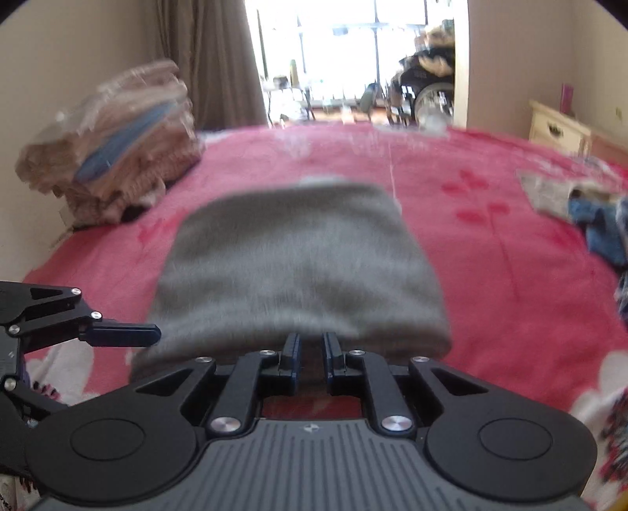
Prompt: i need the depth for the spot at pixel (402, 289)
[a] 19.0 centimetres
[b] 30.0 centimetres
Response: a

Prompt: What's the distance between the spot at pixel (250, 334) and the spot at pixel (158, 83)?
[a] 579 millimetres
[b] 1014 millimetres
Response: a

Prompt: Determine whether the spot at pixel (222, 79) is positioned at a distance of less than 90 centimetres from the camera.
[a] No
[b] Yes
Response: a

